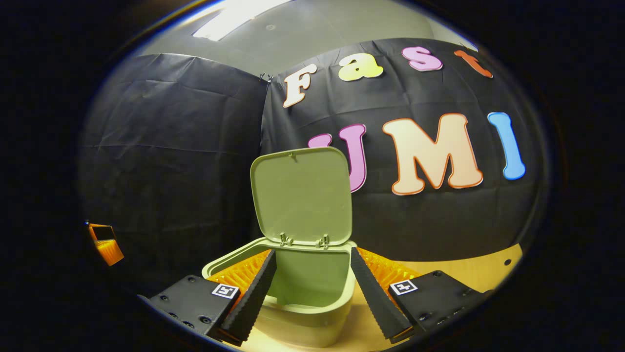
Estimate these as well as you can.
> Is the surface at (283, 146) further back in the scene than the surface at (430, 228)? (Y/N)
Y.
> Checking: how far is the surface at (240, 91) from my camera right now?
30.3 in.
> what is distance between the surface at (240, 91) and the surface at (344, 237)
41.8 in.
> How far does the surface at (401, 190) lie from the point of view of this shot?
19.3 in.
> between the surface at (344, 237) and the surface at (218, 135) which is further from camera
The surface at (218, 135).
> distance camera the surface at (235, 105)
29.6 in.
